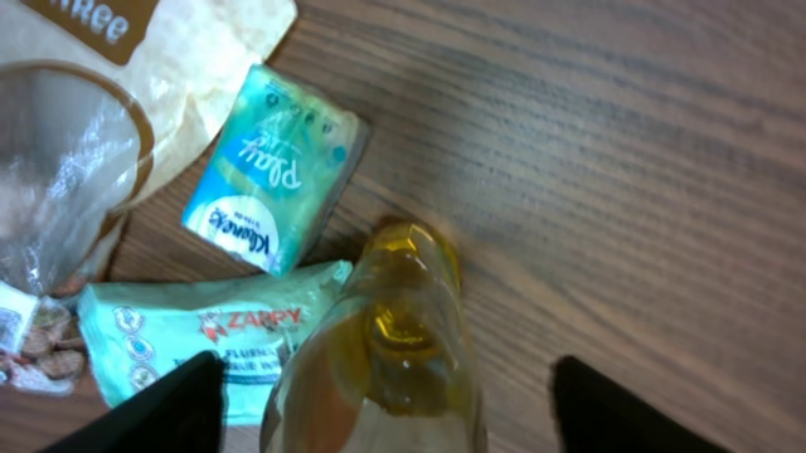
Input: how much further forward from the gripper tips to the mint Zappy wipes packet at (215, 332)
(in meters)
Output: 0.069 m.
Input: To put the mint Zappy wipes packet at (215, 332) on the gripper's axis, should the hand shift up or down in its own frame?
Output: Down.
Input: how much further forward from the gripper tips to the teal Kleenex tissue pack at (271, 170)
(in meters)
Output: 0.088 m.
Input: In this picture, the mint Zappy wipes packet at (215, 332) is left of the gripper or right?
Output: Left.
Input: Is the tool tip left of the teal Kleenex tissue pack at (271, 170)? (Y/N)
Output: N.
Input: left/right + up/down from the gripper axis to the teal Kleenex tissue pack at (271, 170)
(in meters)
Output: 0.053 m left and 0.022 m up.
